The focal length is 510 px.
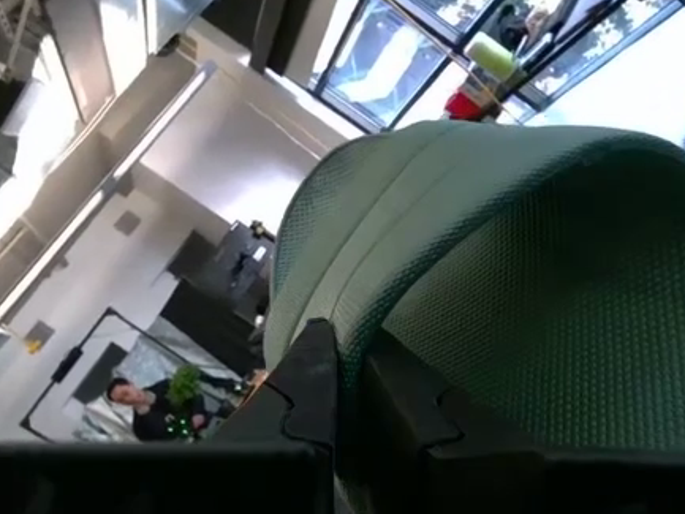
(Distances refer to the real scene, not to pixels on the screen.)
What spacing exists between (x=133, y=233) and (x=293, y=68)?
2.087 metres

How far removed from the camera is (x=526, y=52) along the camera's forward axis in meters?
2.074

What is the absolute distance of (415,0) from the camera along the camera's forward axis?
12.067 feet

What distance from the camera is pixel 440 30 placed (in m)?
3.718

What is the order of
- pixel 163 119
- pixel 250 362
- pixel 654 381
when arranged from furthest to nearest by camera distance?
pixel 163 119, pixel 250 362, pixel 654 381

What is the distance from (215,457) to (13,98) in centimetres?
348.9

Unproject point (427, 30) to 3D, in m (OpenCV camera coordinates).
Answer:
(0.604, -1.632, 3.738)

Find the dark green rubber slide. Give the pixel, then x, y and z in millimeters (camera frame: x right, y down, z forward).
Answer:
(544, 296), at (54, 11, 144)

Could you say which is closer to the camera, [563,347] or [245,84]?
[563,347]

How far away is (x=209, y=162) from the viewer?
446.6cm

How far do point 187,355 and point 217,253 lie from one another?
2.402 feet

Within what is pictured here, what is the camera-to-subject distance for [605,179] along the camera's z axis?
0.434 feet

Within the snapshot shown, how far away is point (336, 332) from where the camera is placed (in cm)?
9.7

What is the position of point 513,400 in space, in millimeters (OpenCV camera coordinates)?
(44, 37, 138)

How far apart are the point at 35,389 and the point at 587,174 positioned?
427.9 centimetres

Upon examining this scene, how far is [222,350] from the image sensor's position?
3.434 m

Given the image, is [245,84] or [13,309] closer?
[13,309]

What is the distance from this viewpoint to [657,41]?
3.011 metres
